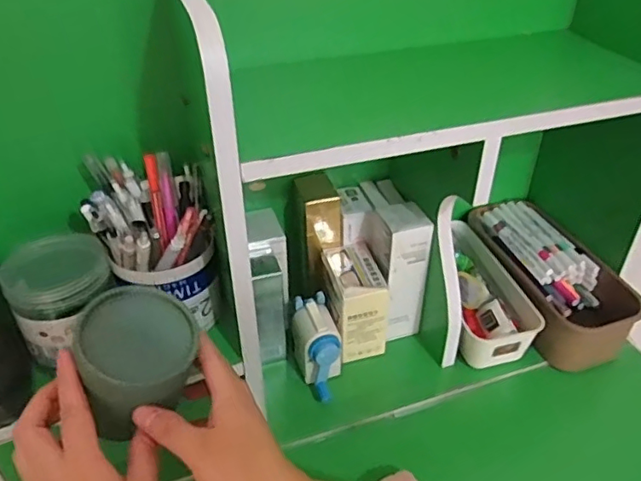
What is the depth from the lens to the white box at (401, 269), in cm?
64.9
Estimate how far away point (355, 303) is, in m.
0.620
